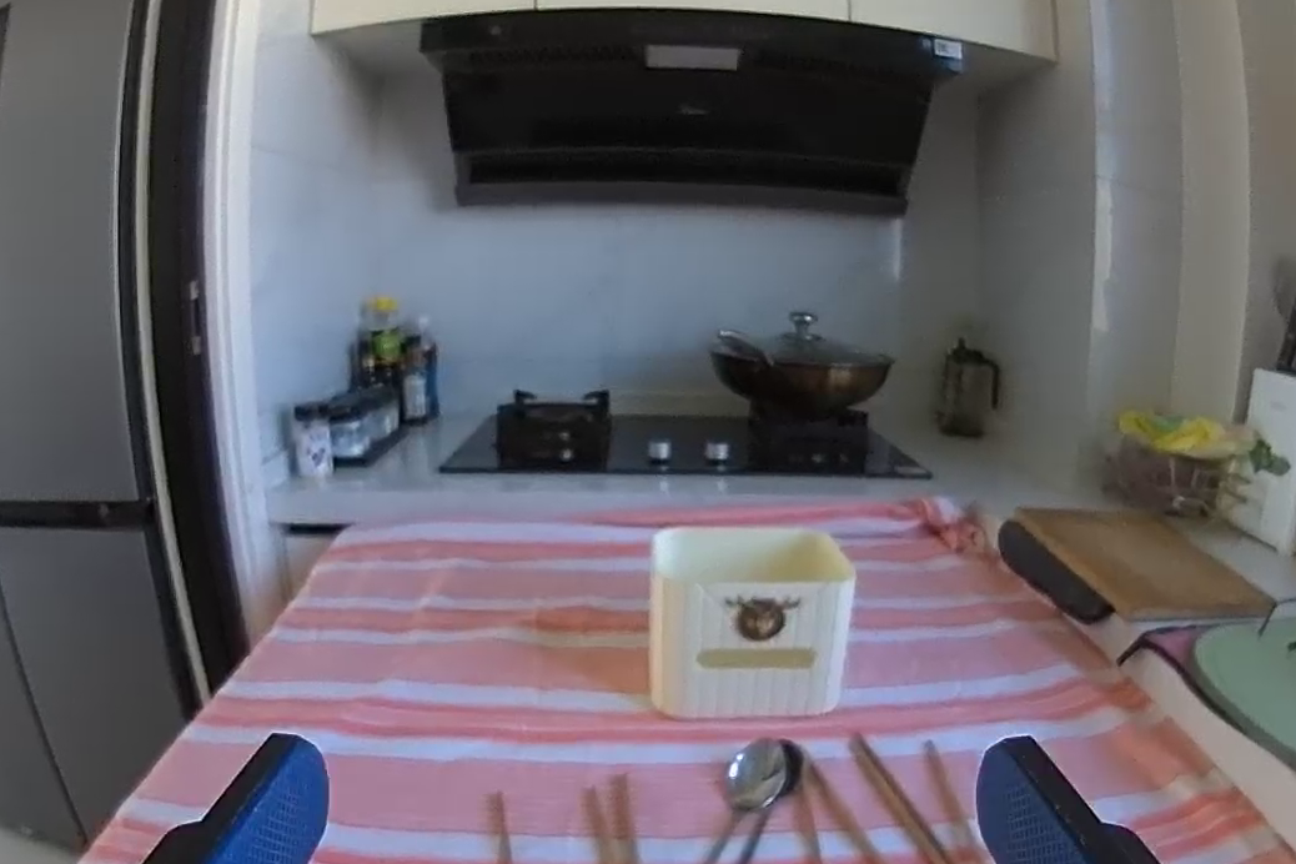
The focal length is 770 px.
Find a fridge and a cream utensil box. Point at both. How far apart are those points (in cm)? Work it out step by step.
Fridge: at (1, 357), depth ≈ 90.1 cm
Cream utensil box: at (751, 611), depth ≈ 59.5 cm
Gap across the image ≈ 117.6 cm
Depth gap = 90.1 - 59.5 = 30.6 cm
Distance = √(gap across the image² + depth gap²) = √(117.6² + 30.6²) = 121.5 cm
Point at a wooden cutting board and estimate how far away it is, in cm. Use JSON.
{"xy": [1131, 559], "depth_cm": 75.7}
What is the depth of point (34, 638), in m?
1.051
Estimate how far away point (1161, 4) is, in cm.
87.1
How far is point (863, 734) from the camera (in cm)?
60.3
